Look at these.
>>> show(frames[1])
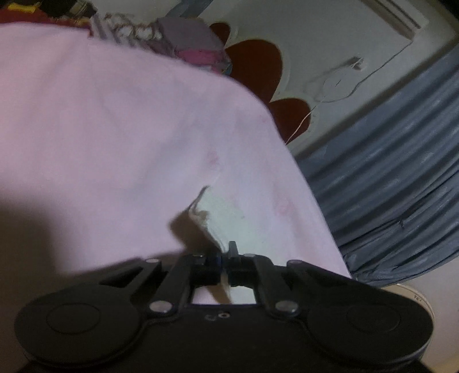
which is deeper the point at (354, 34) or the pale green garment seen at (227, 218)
The point at (354, 34)
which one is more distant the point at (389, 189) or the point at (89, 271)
The point at (389, 189)
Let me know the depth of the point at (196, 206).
Around 0.150 metres
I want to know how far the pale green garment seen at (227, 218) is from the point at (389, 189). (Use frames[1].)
Around 1.533 metres
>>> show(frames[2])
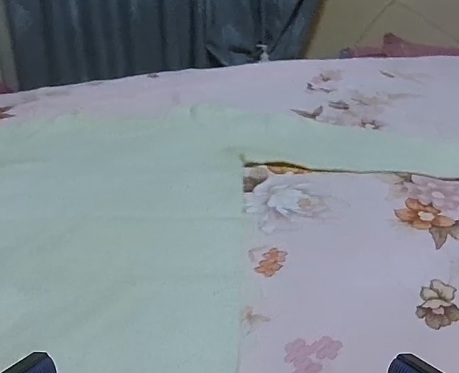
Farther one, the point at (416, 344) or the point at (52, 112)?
The point at (52, 112)
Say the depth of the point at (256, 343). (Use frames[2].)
Around 0.345 metres
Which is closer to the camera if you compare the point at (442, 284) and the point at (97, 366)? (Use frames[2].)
The point at (97, 366)
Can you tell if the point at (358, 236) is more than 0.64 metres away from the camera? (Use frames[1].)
Yes
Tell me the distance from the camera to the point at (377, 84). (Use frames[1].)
Around 1.101 metres
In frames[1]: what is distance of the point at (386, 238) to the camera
Around 1.220 metres
